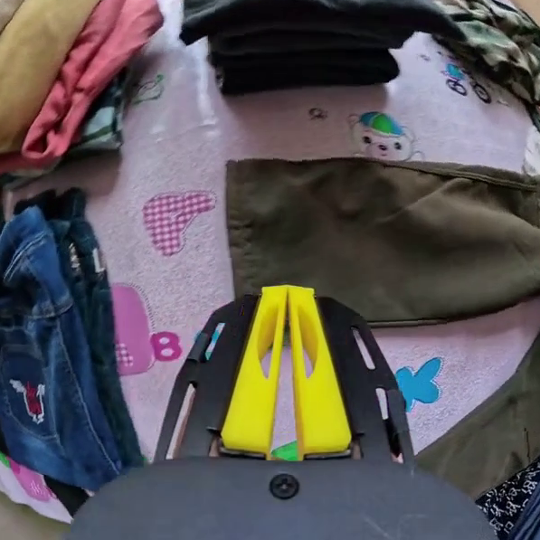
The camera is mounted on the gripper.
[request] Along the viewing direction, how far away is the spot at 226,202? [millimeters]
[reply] 345 millimeters
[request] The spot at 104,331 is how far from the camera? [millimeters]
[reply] 320 millimeters
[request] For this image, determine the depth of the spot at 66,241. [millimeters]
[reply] 318 millimeters
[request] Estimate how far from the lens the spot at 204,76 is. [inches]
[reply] 14.5 inches
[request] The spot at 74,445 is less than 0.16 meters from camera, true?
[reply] no
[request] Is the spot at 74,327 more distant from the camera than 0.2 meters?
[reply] yes
